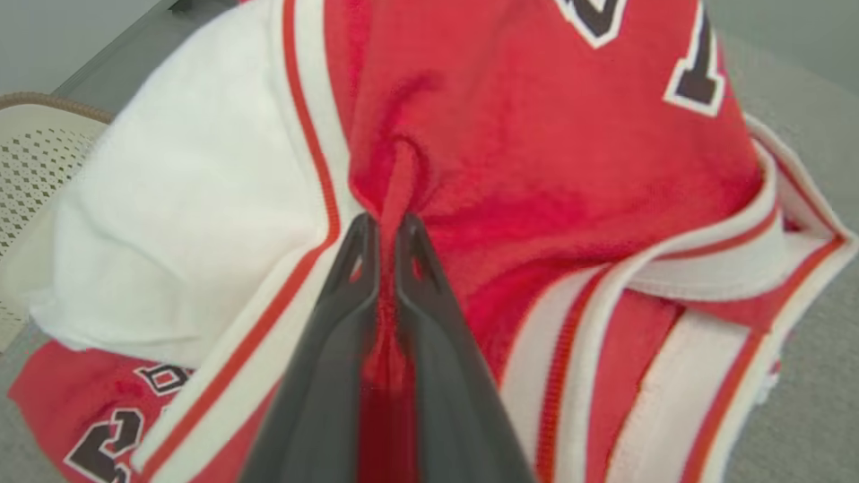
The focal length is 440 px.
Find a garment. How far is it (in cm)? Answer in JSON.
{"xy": [458, 71], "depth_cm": 10.6}
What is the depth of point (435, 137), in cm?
10.6
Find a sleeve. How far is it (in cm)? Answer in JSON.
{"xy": [91, 395], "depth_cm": 13.5}
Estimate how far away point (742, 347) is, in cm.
11.1
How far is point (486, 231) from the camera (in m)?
0.114
